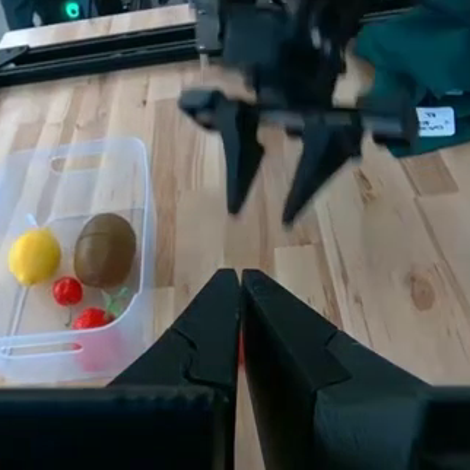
**Question:** If an object sitting exactly at the photo's centre swapped places with the yellow lemon, which way would the yellow lemon move, right or left?
**Answer:** right

**Question:** Someone sees this photo directly on a screen. Which half, left or right, should they look at to find the yellow lemon?
**Answer:** left

**Question:** Would shoving the brown fruit at pixel column 104, row 250 leftward bring it closer to the middle of the picture?
**Answer:** no

